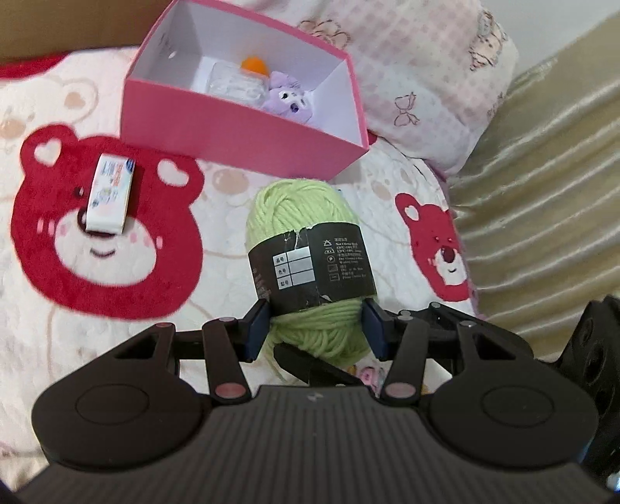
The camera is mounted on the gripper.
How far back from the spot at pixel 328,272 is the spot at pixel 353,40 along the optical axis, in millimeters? around 250 millimetres
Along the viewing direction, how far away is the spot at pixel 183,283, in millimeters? around 269 millimetres
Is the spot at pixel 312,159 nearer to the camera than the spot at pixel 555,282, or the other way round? the spot at pixel 312,159
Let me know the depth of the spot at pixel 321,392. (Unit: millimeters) around 62 millimetres
